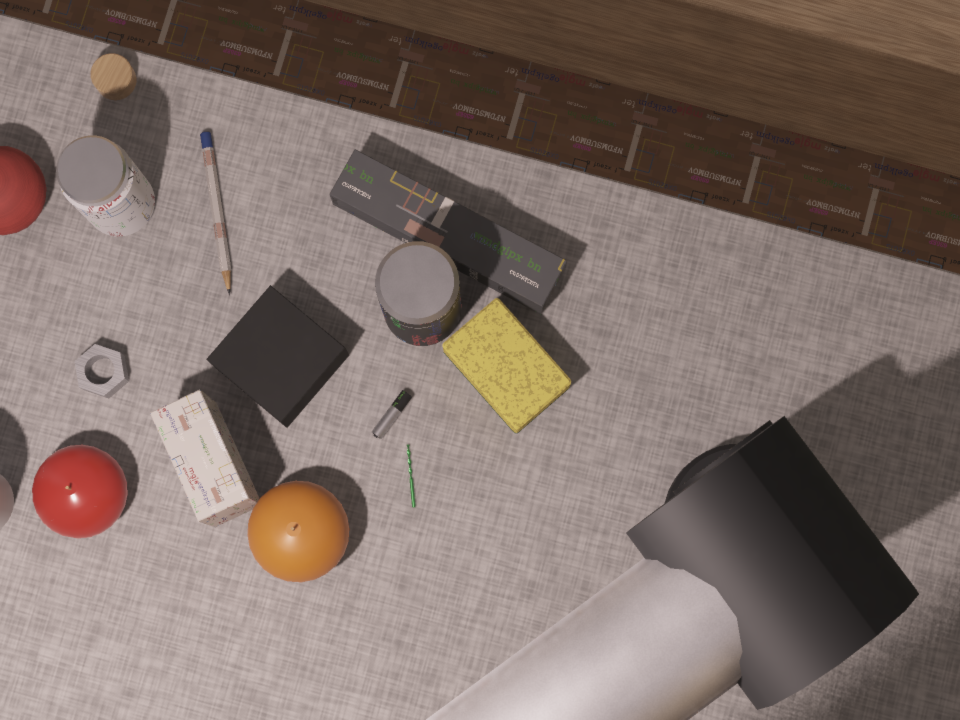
The width across the box at (278, 356) works out to 0.09 metres.
Side to side, the width of the nut is about 0.05 metres.
The depth of the nut is 1.50 metres.
The physical width of the cylinder at (113, 76) comes out to 0.03 metres.
The image puts the box at (278, 356) at a depth of 1.47 metres.
distance from the nut at (90, 360) to the battery at (391, 414) is roughly 0.26 metres
The range from the camera to the battery is 1.50 metres.
